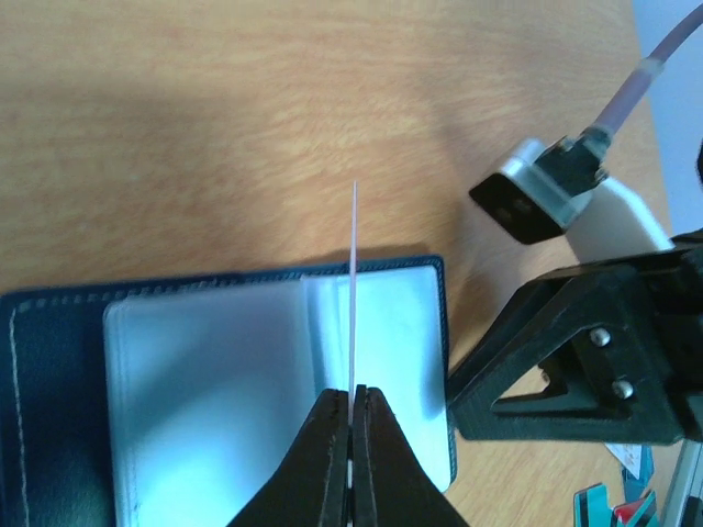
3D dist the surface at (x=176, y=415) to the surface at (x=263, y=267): 5.1 centimeters.
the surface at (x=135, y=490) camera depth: 10.8 centimeters.
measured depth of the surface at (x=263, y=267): 14.2 centimeters.
